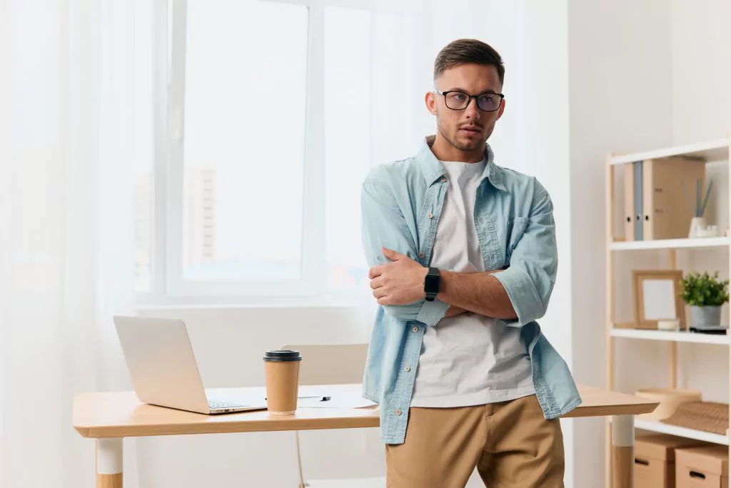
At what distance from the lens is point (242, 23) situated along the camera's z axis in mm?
3275

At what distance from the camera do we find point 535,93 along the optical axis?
11.1 feet

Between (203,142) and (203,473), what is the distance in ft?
4.27

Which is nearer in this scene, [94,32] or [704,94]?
[94,32]

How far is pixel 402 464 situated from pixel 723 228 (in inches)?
87.6

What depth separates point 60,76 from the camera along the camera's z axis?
2729 millimetres

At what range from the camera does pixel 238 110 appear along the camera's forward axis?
3266 millimetres

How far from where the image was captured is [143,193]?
309cm

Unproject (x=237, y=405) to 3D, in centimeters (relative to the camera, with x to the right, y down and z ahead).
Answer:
(-30, 37, 183)

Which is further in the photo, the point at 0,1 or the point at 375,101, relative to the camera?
the point at 375,101

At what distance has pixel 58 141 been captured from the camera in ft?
8.91

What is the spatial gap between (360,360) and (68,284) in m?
1.09

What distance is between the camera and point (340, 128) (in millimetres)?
3314

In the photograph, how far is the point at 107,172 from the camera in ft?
9.30

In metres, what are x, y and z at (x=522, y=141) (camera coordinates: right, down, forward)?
(0.68, -0.45, 3.43)

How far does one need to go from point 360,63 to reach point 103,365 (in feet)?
5.28

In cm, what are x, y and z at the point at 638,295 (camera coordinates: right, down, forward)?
(112, 21, 324)

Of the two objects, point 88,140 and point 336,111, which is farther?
point 336,111

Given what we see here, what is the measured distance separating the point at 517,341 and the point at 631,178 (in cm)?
182

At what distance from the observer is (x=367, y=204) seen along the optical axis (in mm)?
1634

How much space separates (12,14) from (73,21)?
196 mm
